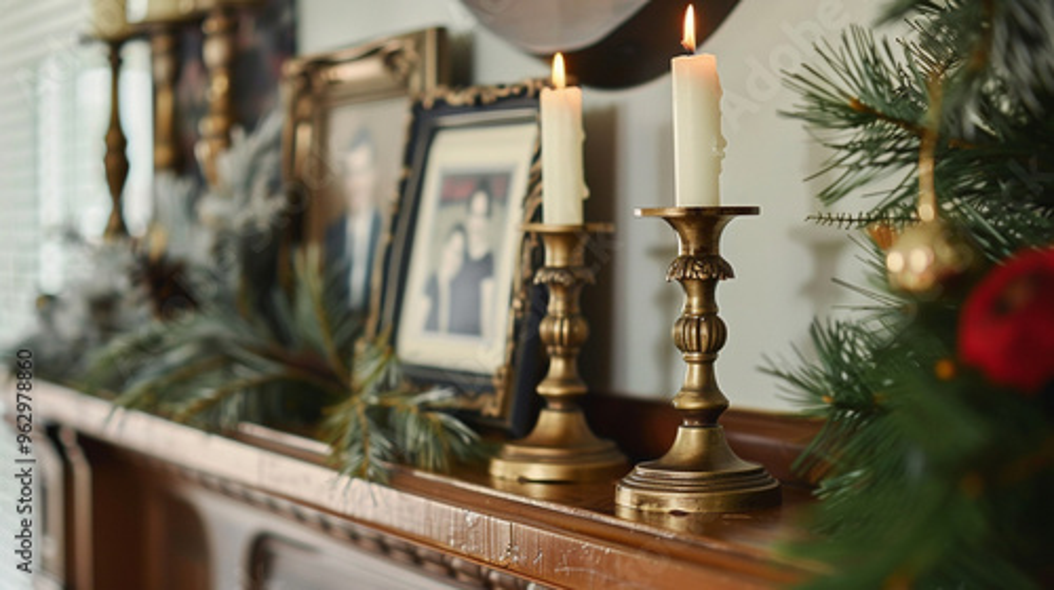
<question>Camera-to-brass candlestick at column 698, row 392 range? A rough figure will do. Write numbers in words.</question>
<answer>One hundred twenty-one centimetres.</answer>
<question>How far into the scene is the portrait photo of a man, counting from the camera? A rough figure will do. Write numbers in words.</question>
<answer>One hundred seventy-seven centimetres.</answer>
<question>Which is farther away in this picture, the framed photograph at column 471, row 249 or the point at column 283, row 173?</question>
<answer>The point at column 283, row 173.</answer>
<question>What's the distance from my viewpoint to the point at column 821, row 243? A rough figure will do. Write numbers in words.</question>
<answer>One hundred twenty-seven centimetres.</answer>
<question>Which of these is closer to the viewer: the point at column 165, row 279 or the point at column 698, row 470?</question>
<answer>The point at column 698, row 470.</answer>
